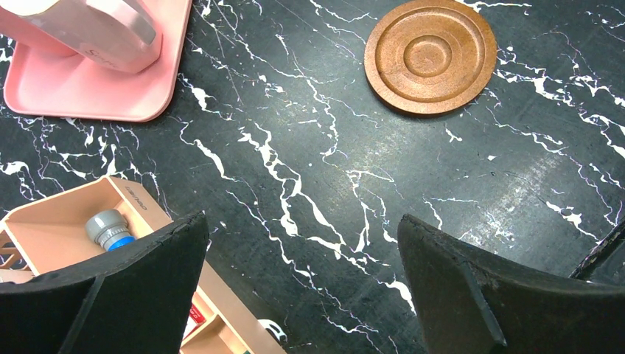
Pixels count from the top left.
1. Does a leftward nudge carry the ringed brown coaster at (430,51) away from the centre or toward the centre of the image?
Toward the centre
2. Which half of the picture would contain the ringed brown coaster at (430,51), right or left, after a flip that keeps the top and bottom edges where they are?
Left
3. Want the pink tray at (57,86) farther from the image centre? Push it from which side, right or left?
Right
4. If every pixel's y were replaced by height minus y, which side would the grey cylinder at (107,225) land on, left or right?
Left
